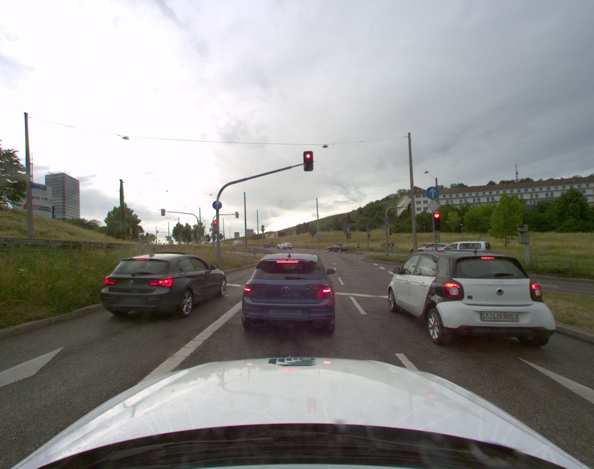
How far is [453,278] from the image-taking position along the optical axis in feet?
15.1

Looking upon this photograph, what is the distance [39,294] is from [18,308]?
50 centimetres

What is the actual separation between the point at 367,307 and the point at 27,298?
7713 millimetres

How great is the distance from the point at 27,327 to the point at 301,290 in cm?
518

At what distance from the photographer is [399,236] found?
76452 mm

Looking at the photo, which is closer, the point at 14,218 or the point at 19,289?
the point at 19,289

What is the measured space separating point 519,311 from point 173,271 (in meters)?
6.32

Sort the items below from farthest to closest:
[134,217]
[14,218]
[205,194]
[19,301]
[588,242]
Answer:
[134,217] > [588,242] > [14,218] > [205,194] > [19,301]

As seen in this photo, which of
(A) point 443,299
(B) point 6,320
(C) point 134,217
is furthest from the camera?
(C) point 134,217

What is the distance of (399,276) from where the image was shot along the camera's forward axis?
22.1 feet

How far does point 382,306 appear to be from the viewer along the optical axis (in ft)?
25.2

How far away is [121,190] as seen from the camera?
45394 mm

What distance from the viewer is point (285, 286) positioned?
4.99 m

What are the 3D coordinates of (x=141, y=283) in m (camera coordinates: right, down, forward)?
(-3.20, 1.00, 5.77)

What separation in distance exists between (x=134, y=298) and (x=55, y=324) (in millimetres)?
1644

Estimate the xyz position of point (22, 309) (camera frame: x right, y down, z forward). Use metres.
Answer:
(-5.55, 1.49, 5.58)

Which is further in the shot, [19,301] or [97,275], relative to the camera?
[97,275]

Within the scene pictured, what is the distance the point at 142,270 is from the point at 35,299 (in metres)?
2.43

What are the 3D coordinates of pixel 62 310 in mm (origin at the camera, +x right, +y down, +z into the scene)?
(-5153, 1656, 6090)

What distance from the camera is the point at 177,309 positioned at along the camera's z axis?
6.05 metres

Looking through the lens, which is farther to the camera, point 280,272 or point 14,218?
point 14,218

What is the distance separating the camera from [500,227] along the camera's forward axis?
38.6 m

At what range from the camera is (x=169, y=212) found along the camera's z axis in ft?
134
